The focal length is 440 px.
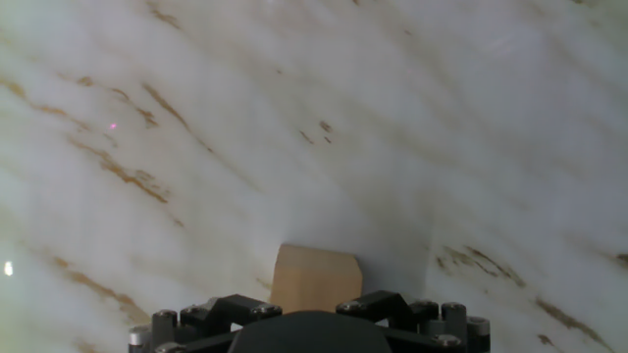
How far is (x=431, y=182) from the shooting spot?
13.84 inches

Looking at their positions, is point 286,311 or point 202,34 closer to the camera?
point 286,311

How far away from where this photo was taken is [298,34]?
1.119 feet

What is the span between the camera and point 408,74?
34.5 centimetres

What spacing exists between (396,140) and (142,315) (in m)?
0.24

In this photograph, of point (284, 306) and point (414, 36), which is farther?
point (414, 36)

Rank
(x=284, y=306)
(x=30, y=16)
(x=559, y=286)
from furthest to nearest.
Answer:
1. (x=559, y=286)
2. (x=30, y=16)
3. (x=284, y=306)

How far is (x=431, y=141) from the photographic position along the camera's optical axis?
349mm

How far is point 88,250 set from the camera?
34.8cm

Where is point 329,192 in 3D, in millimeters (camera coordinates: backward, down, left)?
(-350, 16, -10)

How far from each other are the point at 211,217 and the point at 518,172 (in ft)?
0.81

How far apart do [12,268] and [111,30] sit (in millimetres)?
200

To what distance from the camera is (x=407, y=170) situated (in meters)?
0.35

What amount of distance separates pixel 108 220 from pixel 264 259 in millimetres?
125

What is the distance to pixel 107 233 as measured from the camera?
347mm

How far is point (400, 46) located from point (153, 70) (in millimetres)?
191

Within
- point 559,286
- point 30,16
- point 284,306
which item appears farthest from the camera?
point 559,286

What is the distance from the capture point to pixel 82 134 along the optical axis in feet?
1.12

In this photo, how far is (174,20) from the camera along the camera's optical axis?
33.8cm

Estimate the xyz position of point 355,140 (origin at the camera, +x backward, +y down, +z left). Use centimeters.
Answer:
(-34.8, -2.5, -3.0)

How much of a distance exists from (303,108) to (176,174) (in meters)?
0.11

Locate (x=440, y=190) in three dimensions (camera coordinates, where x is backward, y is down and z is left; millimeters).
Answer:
(-352, 14, -98)

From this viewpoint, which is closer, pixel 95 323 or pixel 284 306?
pixel 284 306
